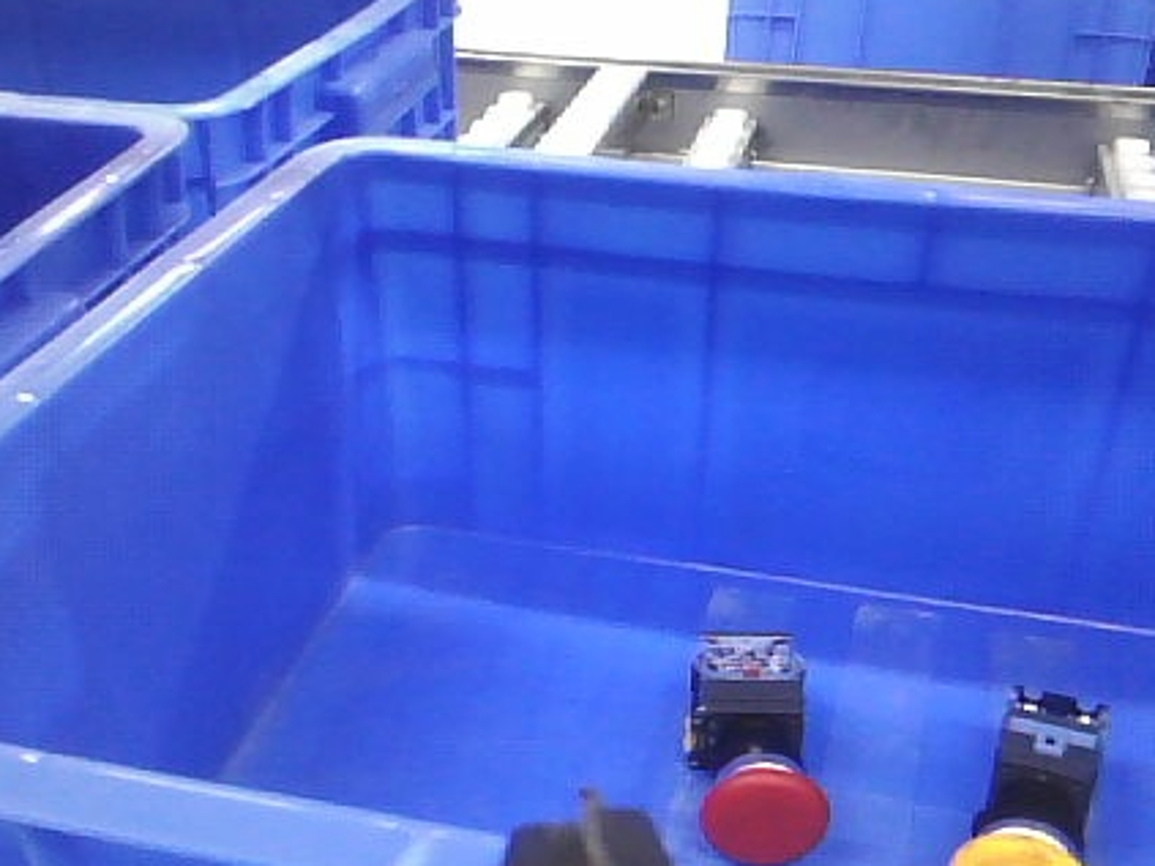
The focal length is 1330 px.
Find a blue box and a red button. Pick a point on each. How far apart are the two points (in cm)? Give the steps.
Blue box: at (331, 561), depth ≈ 48.5 cm
Red button: at (768, 812), depth ≈ 38.0 cm
Difference across the image ≈ 16.0 cm
Depth difference = 48.5 - 38.0 = 10.5 cm
Straight-line distance = sqrt(difference across the image^2 + depth difference^2) = sqrt(16.0^2 + 10.5^2) = 19.1 cm
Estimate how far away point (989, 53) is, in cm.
107.2
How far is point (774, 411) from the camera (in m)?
0.459
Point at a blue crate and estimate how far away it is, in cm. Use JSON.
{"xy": [842, 1], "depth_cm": 108.3}
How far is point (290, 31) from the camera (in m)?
0.721
